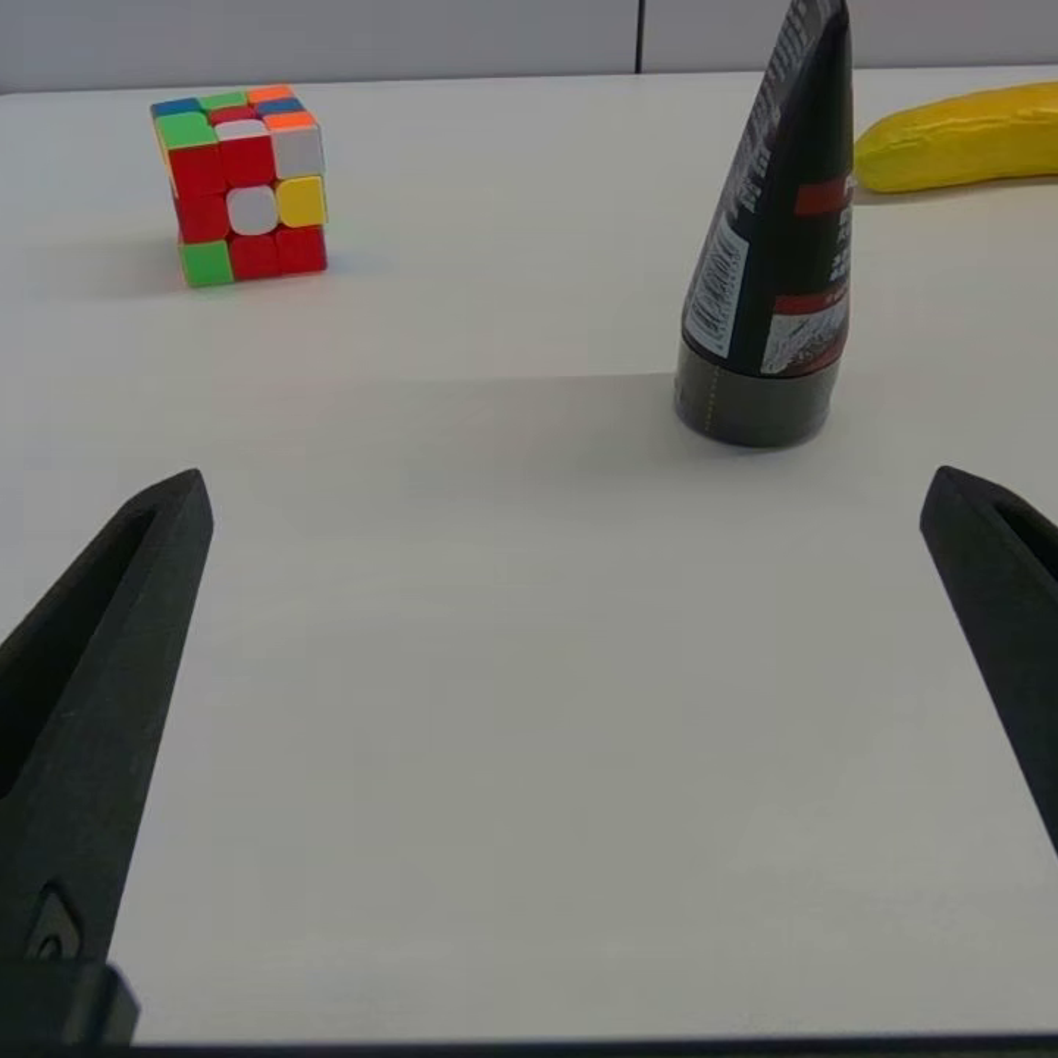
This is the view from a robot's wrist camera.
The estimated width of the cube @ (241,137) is 5.6 centimeters.
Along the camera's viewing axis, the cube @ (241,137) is 34.1 centimeters out.
